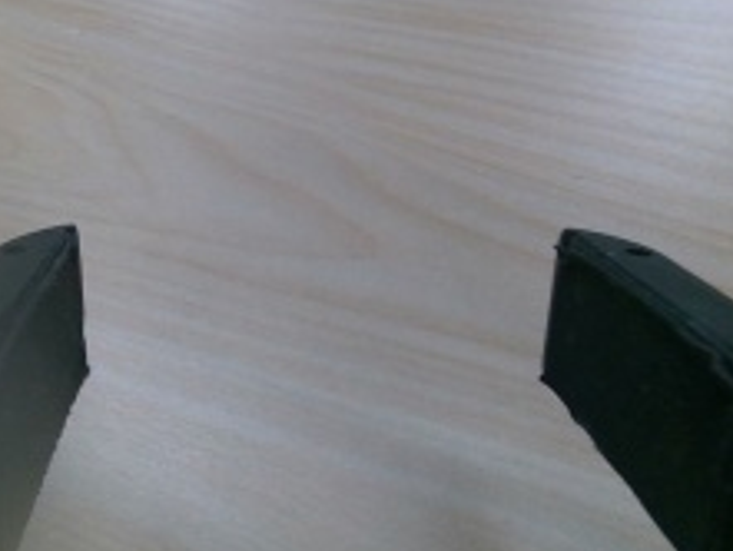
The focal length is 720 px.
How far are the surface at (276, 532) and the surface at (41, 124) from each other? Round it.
About 12 centimetres.
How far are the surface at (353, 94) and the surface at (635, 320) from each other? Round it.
About 12 centimetres.
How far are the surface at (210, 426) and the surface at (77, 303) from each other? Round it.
About 5 centimetres.
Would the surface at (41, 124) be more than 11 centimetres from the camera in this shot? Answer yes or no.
yes
